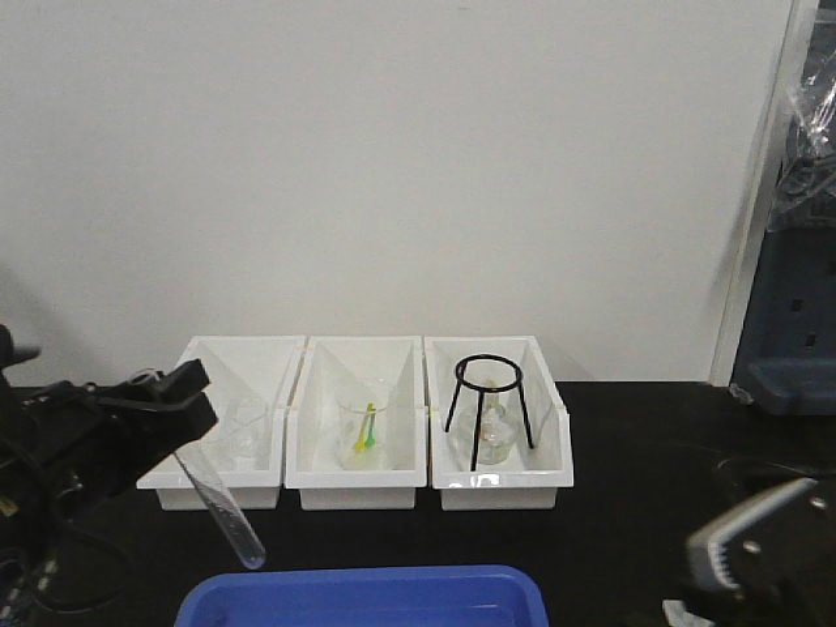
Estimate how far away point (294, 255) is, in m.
0.90
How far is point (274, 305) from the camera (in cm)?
92.9
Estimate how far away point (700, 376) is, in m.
1.00
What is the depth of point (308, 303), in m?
0.93
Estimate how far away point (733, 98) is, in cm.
82.5
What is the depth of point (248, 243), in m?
0.89
